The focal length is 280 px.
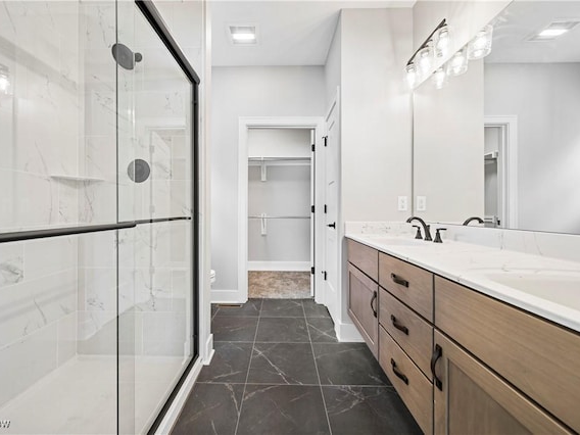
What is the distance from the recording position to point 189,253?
172cm

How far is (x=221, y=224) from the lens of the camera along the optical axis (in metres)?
3.08

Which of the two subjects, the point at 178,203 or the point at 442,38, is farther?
the point at 442,38

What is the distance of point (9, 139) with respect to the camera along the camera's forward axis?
1126 millimetres

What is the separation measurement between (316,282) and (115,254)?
231 cm

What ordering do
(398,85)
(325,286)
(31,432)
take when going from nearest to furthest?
(31,432) → (398,85) → (325,286)

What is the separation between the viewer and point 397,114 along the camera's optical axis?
7.48 feet

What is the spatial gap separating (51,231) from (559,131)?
6.05 ft

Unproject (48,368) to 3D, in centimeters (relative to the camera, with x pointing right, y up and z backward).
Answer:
(-121, -75, -134)

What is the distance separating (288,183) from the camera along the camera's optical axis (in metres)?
4.83

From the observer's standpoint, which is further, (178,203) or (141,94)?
(178,203)

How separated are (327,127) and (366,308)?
6.33 feet

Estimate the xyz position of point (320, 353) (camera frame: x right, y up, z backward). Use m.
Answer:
(0.22, -0.99, -2.02)

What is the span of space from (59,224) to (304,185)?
3.78 m

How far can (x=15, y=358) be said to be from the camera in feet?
3.93

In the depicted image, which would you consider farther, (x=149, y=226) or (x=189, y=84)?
(x=189, y=84)

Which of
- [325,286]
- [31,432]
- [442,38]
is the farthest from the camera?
[325,286]

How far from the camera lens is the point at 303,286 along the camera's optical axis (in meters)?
3.82

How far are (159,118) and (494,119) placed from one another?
1.75 m

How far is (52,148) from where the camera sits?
1.34 m

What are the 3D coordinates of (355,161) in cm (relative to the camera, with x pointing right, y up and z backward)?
(53, 45, -226)

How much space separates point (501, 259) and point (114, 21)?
196 centimetres

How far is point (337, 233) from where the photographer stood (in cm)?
239
